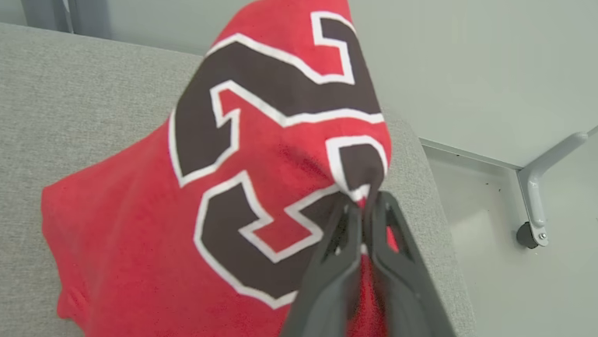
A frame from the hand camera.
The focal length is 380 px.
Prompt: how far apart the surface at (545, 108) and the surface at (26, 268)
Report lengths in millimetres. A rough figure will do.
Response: 894 mm.

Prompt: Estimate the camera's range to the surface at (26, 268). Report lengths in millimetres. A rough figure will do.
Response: 231 mm.

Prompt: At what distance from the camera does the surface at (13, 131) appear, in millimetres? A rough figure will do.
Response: 268 mm.

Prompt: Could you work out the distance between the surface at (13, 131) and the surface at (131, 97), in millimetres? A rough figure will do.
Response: 77 mm.

